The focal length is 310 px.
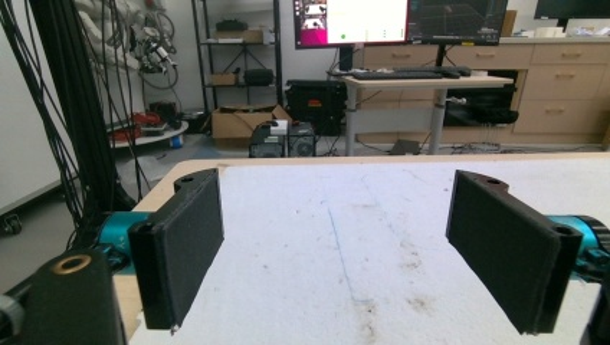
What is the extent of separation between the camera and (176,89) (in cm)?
316.6

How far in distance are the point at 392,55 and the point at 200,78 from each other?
1.75 m

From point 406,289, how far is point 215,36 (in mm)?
3331

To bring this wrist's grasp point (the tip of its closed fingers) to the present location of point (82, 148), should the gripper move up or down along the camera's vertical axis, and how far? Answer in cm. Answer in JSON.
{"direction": "up", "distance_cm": 8.3}

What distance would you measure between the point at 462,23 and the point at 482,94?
105.4cm

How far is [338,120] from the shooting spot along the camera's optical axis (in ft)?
9.53

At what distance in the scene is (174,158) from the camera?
2417mm

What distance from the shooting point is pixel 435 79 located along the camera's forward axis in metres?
1.54

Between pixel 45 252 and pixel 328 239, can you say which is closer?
pixel 328 239

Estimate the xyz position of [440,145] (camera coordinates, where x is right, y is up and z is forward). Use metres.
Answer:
(1.176, 0.230, 2.700)

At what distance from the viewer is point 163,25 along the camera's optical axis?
9.708 ft

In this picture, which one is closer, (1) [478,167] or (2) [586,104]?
(1) [478,167]

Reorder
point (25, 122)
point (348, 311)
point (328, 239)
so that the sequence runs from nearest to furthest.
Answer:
point (348, 311), point (328, 239), point (25, 122)

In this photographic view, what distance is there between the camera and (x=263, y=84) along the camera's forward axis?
295.5 centimetres

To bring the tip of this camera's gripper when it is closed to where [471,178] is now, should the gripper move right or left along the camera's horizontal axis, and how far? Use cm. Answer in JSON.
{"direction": "right", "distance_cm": 4.1}

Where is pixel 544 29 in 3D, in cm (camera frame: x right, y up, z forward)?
(199.7, 119.4, 258.5)

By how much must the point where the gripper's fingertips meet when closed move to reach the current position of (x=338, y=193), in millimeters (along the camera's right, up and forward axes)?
(29, -17, 249)

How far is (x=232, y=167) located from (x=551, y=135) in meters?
3.20

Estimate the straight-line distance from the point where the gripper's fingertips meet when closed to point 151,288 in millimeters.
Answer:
65

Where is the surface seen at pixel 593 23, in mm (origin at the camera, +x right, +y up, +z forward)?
(2524, 1304, 2726)

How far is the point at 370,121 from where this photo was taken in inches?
77.91

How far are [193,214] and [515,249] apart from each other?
8.1 cm

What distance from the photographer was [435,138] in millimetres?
2049

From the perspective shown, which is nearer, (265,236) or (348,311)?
(348,311)

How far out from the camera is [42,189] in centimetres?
173.4

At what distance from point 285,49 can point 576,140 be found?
109.03 inches

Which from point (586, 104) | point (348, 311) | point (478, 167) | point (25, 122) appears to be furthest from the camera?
point (586, 104)
